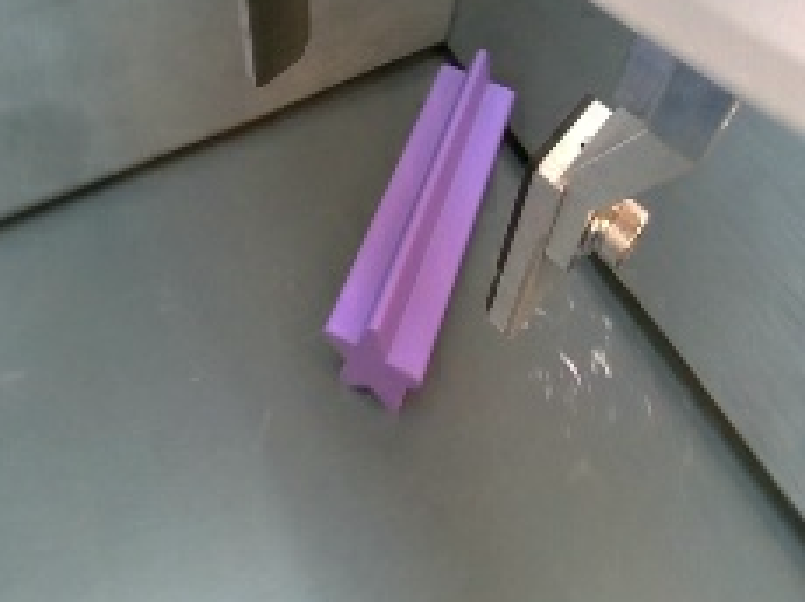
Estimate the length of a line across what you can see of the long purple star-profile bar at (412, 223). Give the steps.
True span ≈ 4.2 cm
Endpoints: (379, 212), (468, 242)
Span in pixels = √((468 - 379)² + (242 - 212)²) = 94 px
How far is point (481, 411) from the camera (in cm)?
24.1
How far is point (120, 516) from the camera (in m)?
0.216
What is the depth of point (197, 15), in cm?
29.7
